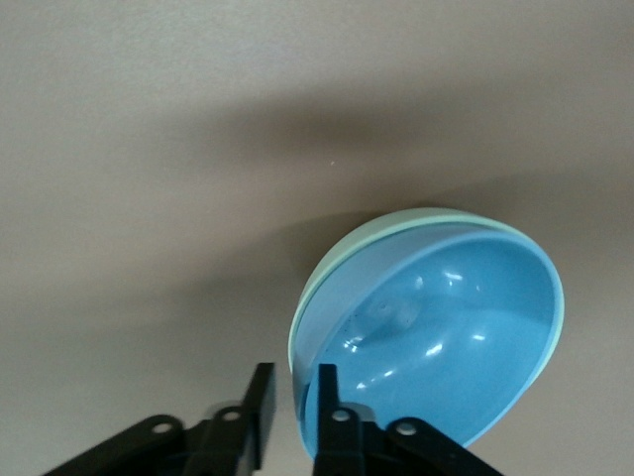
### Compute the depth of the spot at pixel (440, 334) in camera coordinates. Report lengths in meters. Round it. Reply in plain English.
Measured from the camera, the spot at pixel (440, 334) is 0.21 m away.

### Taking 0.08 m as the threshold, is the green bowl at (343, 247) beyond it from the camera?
yep

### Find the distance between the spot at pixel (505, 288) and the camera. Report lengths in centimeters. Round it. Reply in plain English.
The z-distance from the camera to the spot at pixel (505, 288) is 19 cm.

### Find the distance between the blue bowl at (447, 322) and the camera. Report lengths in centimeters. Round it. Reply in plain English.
Seen from the camera, the blue bowl at (447, 322) lies at a depth of 21 cm.

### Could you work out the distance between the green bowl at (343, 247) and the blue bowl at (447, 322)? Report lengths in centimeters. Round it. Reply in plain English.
A string stretched from the green bowl at (343, 247) to the blue bowl at (447, 322) would measure 7 cm.

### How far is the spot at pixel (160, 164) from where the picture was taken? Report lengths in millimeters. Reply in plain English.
The spot at pixel (160, 164) appears at a camera distance of 191 mm.

